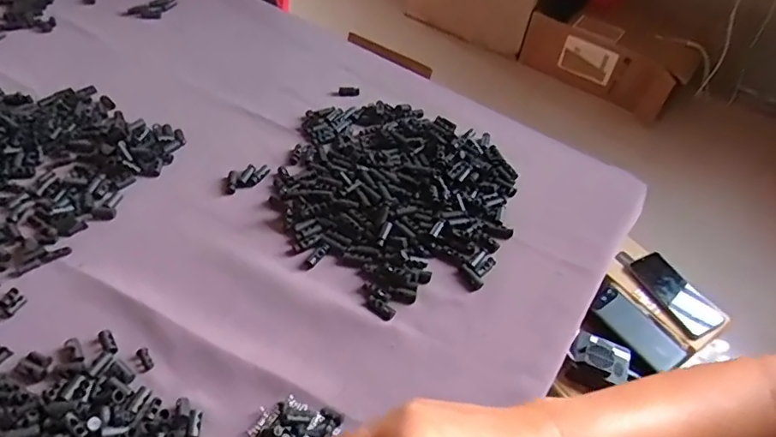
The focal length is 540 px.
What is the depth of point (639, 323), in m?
0.826
